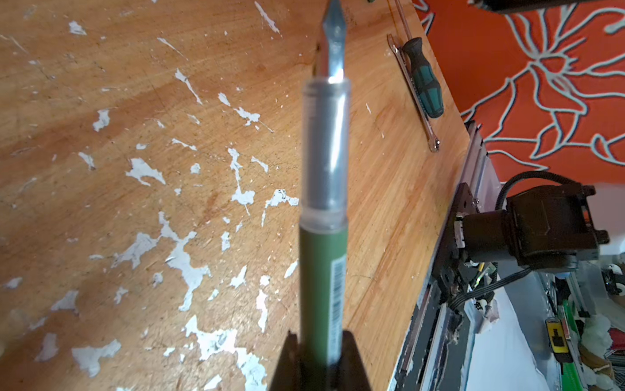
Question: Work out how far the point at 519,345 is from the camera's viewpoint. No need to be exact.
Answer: Roughly 53 cm from the viewpoint.

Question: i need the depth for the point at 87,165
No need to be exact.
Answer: I'd say 14 cm.

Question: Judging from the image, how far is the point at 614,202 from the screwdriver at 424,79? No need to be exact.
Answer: Roughly 24 cm in a straight line.

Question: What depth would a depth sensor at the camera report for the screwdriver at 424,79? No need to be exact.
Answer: The camera is 41 cm from the screwdriver at 424,79.

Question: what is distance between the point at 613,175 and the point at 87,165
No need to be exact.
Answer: Estimated: 80 cm.

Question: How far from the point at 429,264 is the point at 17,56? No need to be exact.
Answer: 38 cm or so.

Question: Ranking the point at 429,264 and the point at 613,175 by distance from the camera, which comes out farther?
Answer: My answer is the point at 613,175.

